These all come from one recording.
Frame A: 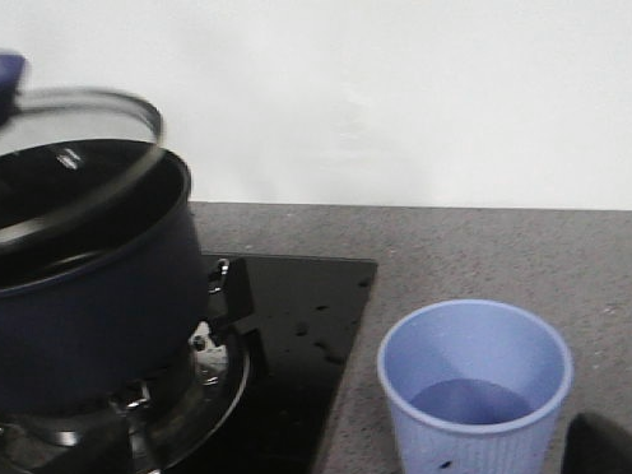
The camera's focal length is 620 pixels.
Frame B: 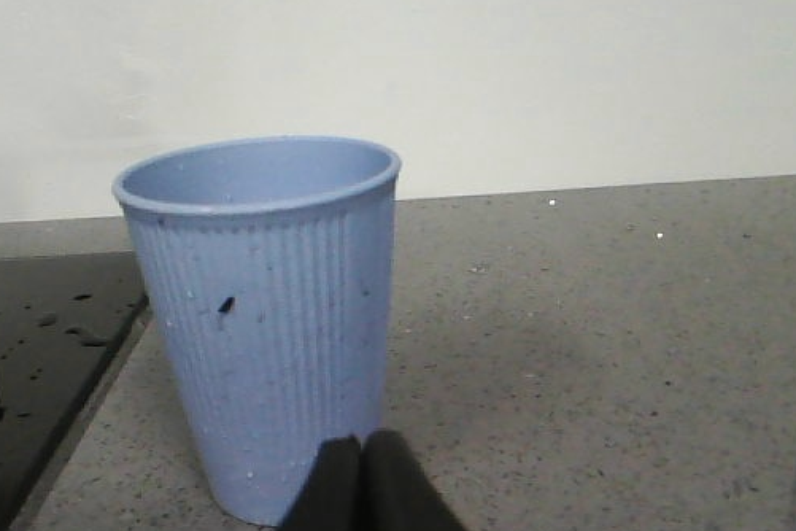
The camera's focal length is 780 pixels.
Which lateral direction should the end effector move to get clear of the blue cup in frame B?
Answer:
right
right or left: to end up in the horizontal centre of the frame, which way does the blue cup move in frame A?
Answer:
left
